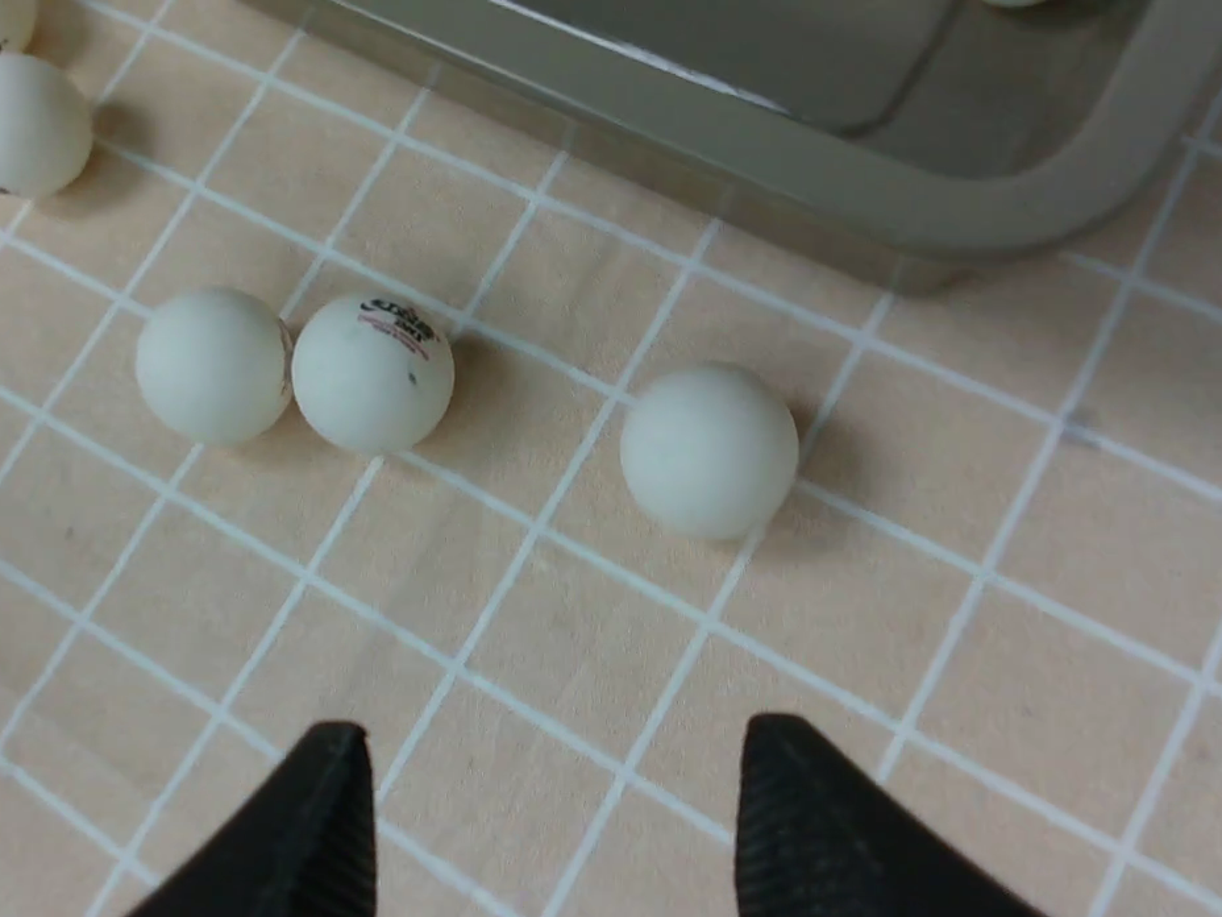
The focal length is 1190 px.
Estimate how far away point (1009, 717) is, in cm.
26.2
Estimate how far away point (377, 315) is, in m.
0.28
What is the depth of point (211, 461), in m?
0.32
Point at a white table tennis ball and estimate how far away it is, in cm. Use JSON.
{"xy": [711, 426], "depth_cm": 25.8}
